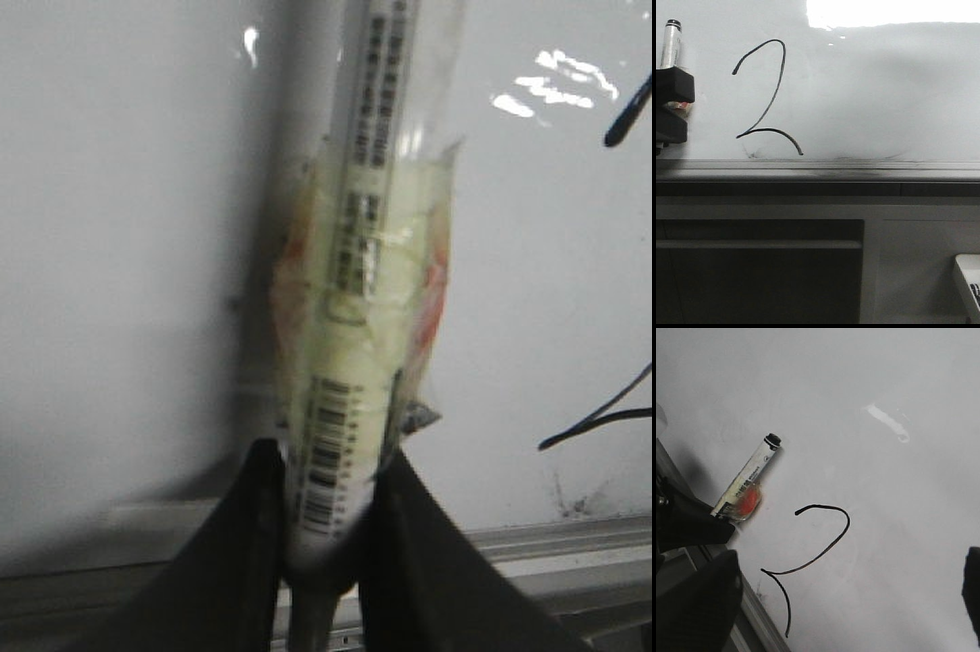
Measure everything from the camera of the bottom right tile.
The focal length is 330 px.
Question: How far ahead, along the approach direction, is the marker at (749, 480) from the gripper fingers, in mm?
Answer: 212

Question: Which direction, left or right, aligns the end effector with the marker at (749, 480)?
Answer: left

